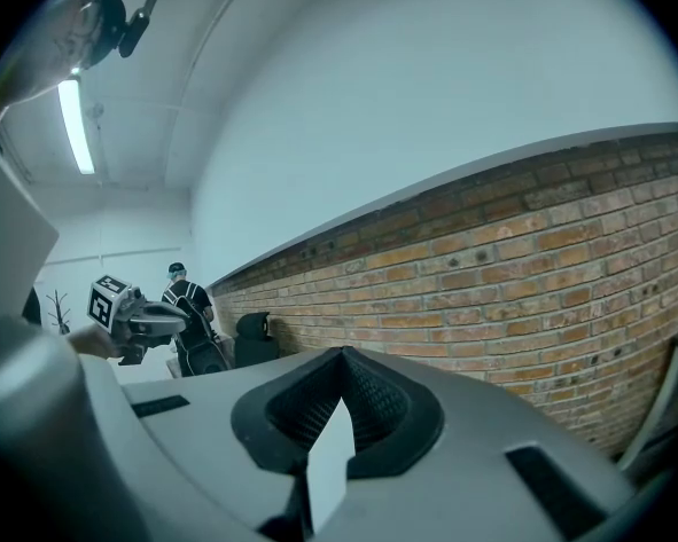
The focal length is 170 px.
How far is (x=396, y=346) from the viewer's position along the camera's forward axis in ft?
2.080

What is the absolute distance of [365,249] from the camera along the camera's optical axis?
2.163ft

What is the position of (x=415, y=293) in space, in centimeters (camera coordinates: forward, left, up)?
(56.5, -26.3, -8.0)

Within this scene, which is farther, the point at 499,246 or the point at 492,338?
the point at 492,338

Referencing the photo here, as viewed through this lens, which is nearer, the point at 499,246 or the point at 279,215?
the point at 499,246

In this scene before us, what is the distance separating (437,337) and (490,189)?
498mm

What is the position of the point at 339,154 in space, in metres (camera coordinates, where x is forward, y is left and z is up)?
(0.494, 0.001, 0.377)

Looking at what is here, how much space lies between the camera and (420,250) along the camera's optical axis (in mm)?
534

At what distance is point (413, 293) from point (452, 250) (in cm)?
19.4

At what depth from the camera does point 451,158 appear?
31.5cm

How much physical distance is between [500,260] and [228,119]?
6.635 feet

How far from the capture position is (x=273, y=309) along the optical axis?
1.159 meters

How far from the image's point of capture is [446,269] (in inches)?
19.39

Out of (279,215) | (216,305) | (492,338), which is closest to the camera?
(492,338)

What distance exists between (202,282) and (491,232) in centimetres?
288.4

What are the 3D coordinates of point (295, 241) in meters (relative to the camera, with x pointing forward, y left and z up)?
(0.749, 0.193, 0.131)

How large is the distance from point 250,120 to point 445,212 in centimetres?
123.6

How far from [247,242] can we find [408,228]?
0.885 meters

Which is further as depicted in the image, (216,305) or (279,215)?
(216,305)

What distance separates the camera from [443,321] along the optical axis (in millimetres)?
518

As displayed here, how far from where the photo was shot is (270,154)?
72.0 cm

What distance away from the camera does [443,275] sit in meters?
0.502

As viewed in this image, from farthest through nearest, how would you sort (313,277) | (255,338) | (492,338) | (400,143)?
(255,338) → (313,277) → (492,338) → (400,143)
